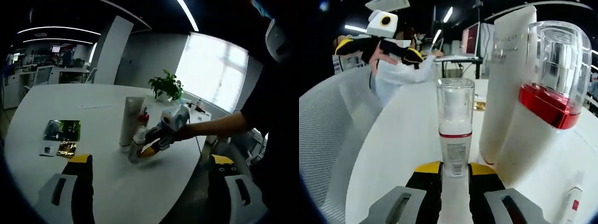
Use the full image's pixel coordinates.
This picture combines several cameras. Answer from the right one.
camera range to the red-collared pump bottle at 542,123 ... 3.8 cm
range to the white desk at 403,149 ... 17.5 cm
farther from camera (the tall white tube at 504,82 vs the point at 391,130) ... the point at 391,130
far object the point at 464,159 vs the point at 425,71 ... the point at 425,71
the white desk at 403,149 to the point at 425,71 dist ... 63.2 cm
